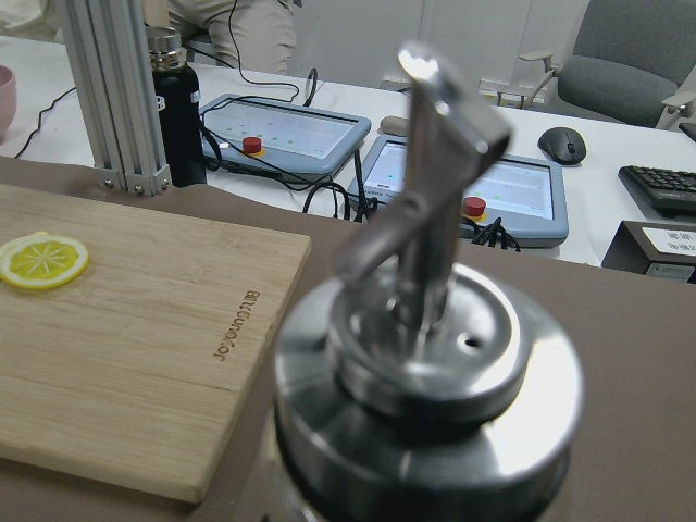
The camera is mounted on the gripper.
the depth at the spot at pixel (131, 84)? 17.3 inches
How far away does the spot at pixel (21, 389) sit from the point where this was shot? 11.9 inches
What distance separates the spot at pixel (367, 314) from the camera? 6.0 inches
